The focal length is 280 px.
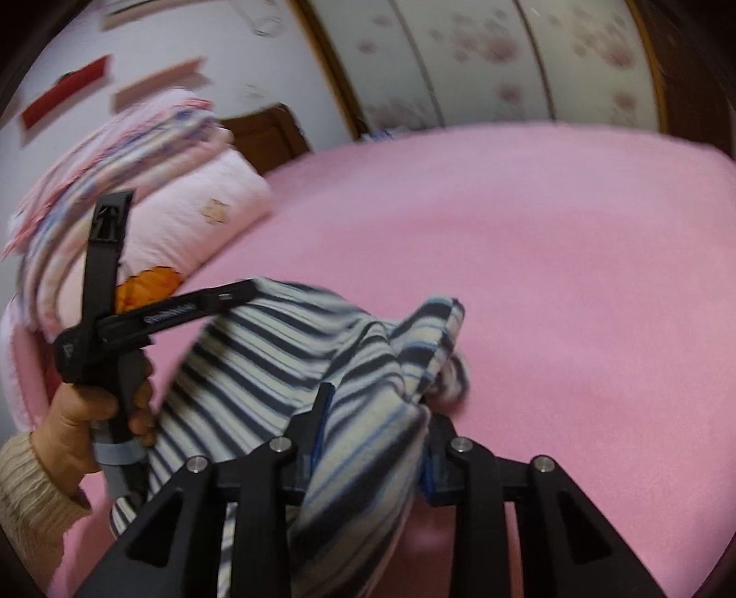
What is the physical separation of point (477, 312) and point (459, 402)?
85 mm

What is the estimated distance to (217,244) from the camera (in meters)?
0.625

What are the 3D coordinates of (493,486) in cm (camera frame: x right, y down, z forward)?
(3.2, 4.4, 5.8)

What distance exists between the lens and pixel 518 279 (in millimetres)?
231

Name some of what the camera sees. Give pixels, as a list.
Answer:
- striped garment (276, 364)

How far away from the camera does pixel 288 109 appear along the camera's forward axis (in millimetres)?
1317

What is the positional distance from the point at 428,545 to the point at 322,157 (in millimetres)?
1538

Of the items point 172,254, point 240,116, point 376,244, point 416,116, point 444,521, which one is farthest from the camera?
point 416,116

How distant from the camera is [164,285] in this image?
0.526 meters

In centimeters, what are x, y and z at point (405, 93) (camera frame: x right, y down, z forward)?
(25.3, -157.5, 153.2)

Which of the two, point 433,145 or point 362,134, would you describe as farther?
point 362,134

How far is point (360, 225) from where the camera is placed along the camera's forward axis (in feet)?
1.463

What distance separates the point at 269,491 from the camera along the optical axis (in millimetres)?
58

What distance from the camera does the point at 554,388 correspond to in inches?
5.85

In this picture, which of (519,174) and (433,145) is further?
(433,145)

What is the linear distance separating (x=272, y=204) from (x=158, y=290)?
401 millimetres

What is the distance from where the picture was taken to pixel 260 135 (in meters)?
1.236

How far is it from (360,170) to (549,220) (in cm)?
65.8
